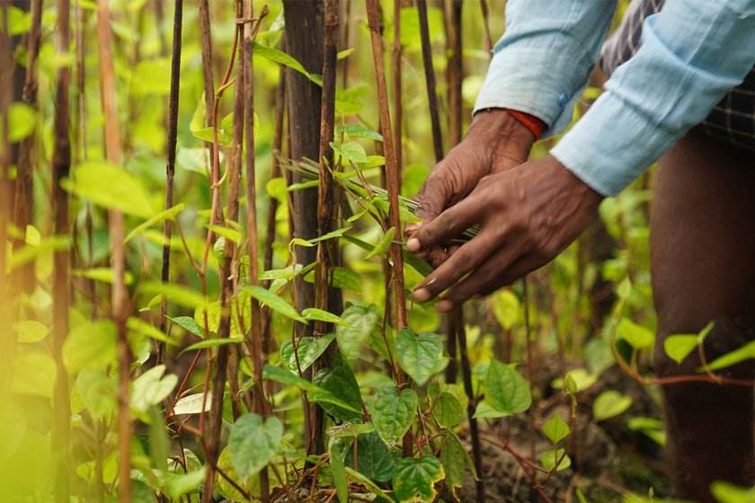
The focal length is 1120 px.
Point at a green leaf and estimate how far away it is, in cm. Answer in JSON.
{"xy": [306, 386], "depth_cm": 126.1}
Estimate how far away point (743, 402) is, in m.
1.801
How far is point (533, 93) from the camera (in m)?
1.644
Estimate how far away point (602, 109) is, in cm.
143.4
